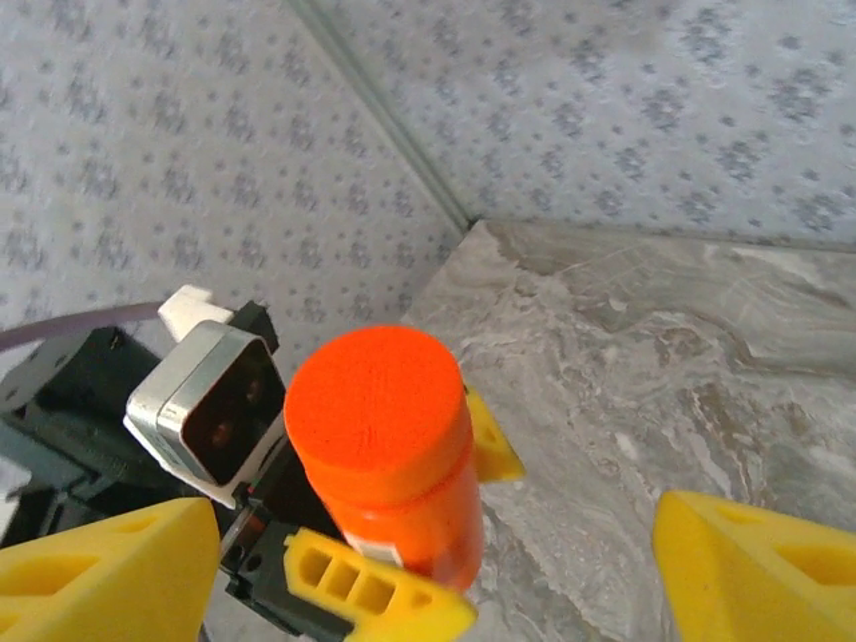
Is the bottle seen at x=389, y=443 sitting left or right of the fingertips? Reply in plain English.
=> The lateral correction needed for the bottle seen at x=389, y=443 is to the left.
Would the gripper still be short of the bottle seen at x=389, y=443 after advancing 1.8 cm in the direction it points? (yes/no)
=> Yes.
